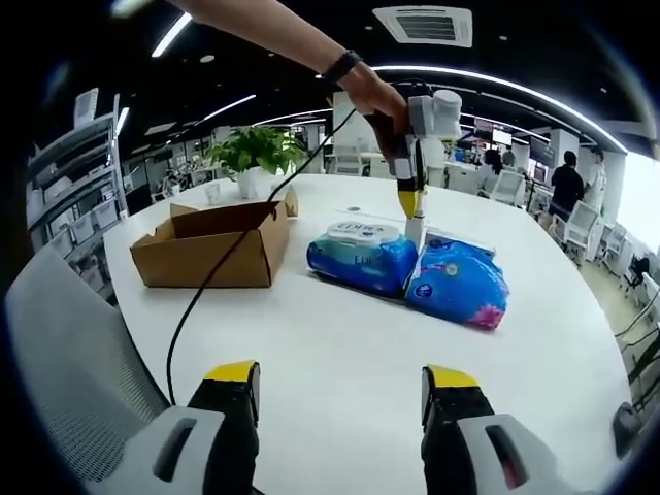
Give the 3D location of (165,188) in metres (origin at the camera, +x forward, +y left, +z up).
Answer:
(3.703, 4.203, 1.876)

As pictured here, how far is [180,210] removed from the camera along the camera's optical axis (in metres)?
0.425

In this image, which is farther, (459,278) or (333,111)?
(333,111)

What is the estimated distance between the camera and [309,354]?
0.690 ft

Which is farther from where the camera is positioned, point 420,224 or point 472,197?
point 472,197

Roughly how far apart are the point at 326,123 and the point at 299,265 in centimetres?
621.2

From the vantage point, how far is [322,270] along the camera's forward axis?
1.045ft

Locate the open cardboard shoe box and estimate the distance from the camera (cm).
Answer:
[211, 248], 26.8 cm

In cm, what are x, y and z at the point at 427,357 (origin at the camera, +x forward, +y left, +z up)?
(20.0, -9.0, -9.5)

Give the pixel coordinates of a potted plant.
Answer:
(253, 155)

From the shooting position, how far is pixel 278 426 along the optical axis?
0.141 m

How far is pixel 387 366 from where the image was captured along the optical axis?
0.195 metres

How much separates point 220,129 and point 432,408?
7.190 metres

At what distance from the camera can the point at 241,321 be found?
0.248 meters

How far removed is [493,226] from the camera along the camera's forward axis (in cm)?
52.9

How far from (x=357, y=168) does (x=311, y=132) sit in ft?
10.565

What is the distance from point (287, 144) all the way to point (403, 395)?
0.856 m

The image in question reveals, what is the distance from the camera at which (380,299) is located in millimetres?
282

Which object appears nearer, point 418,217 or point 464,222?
point 418,217
